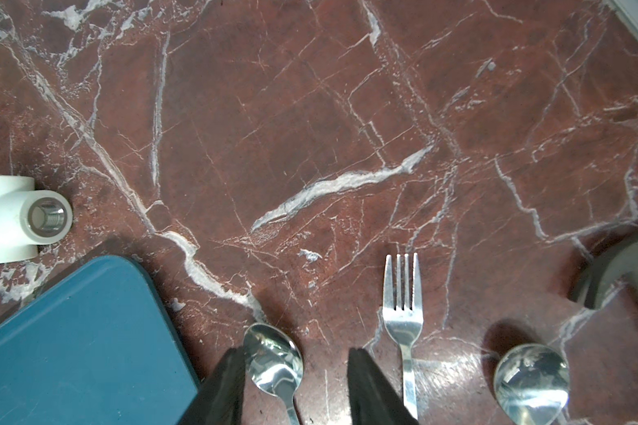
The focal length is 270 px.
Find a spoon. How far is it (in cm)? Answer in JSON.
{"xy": [532, 370], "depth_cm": 14.6}
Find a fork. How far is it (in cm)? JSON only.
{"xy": [402, 304], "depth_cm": 17.2}
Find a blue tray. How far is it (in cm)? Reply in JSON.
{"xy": [78, 378], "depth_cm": 20.9}
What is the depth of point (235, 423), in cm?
8.3
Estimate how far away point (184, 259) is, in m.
0.204
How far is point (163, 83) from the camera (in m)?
0.214
